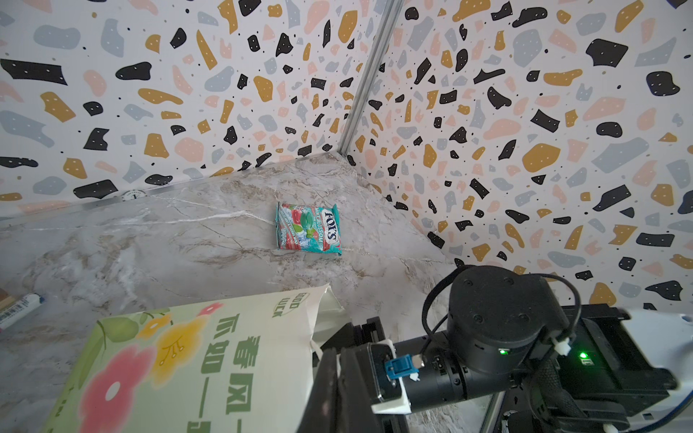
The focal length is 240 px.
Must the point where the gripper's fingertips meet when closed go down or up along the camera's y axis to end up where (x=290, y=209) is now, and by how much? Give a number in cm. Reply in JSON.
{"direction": "up", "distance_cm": 9.0}

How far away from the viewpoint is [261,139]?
63.8 cm

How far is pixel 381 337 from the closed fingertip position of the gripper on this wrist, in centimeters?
15.3

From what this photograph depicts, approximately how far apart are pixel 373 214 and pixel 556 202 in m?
0.43

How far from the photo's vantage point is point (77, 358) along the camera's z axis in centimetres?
30.8

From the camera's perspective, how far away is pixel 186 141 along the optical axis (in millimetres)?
514

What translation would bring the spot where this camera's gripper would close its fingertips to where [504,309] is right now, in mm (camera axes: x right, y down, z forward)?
(111, 1, 71)

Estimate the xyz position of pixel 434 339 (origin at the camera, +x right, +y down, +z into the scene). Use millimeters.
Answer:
(86, 97, 226)

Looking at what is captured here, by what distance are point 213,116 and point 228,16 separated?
172 millimetres

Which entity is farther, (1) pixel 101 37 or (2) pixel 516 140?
(2) pixel 516 140

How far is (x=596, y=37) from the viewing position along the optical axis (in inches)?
17.72

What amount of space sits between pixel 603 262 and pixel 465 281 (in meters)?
0.60

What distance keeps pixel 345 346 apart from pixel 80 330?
14.55 inches

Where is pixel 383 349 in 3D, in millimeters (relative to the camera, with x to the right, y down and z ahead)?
(31, 85, 183)

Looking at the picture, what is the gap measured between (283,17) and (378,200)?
471 mm

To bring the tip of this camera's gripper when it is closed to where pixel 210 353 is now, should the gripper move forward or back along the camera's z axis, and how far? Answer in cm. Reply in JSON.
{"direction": "forward", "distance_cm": 8.0}

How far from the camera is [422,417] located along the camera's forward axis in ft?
1.34

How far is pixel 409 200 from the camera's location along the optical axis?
2.593 feet

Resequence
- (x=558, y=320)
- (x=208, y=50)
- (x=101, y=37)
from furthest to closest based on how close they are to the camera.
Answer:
(x=208, y=50) → (x=101, y=37) → (x=558, y=320)

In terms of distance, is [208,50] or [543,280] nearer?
[543,280]

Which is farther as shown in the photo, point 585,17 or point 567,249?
point 567,249

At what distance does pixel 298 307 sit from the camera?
0.19 m

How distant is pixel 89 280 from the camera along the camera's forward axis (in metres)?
0.37

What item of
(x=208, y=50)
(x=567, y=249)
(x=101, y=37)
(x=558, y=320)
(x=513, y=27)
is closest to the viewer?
(x=558, y=320)

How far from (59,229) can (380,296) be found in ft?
1.89

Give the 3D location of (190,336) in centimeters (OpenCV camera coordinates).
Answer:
(-11.9, 7.9, 19.1)

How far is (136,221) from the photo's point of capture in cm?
44.9
